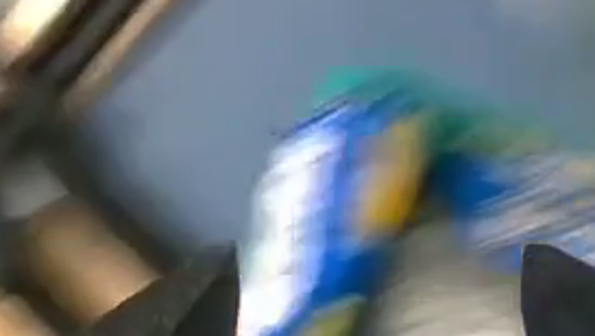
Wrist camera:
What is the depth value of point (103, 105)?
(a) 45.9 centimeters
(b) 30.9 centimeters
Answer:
b
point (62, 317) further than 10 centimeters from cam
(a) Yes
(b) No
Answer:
a
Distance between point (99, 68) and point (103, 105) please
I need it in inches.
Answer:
0.6 inches
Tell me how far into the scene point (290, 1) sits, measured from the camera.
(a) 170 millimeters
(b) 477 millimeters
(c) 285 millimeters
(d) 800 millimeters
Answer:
c
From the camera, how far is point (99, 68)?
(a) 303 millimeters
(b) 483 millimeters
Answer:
a
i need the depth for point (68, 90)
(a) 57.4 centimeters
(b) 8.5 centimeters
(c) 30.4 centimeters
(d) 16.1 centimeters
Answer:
c
